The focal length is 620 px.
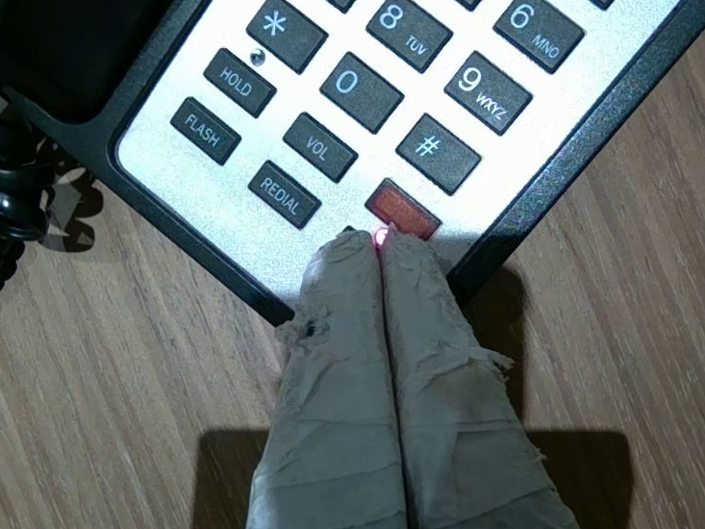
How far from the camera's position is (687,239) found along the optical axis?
0.544 ft

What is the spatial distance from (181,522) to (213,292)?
6.4 centimetres

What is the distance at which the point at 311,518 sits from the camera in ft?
0.238

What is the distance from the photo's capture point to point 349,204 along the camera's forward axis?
13.2cm

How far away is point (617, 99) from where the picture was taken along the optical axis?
0.124 metres

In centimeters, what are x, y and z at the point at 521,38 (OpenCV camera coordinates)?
(3.3, -4.4, 12.5)

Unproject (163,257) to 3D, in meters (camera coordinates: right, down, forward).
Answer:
(-0.052, -0.002, 0.168)

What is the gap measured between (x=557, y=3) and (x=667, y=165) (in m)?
0.064

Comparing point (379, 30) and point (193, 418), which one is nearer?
point (379, 30)

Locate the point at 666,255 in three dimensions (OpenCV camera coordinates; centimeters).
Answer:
(8.1, -0.2, 16.6)

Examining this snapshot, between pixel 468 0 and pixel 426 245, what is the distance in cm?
4.9

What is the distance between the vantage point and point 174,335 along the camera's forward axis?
168 mm

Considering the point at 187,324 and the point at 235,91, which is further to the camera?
the point at 187,324

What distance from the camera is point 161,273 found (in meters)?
0.168

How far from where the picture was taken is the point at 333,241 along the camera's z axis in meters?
0.126

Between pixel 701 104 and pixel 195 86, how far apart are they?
0.418 feet

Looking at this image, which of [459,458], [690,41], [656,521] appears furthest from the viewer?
[656,521]

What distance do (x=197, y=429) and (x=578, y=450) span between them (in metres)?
0.103

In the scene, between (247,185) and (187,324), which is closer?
(247,185)

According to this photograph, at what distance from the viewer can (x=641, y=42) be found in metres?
0.123

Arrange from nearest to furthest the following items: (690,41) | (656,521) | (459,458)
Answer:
(459,458) → (690,41) → (656,521)

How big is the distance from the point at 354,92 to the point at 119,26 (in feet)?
0.164

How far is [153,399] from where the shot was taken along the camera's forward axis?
168 millimetres
